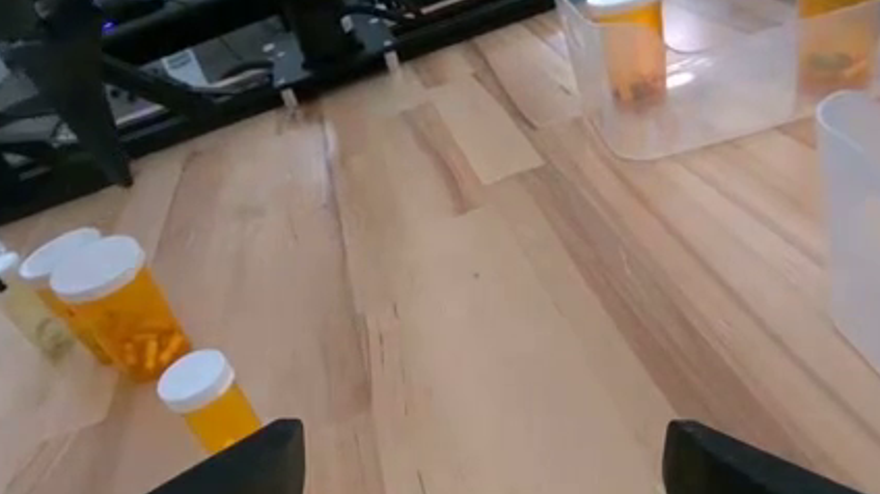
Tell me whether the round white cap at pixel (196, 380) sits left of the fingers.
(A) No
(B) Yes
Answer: B
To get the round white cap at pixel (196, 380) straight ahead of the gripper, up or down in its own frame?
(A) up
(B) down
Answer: B
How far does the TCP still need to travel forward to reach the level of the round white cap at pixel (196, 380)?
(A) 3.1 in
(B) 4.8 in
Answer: B
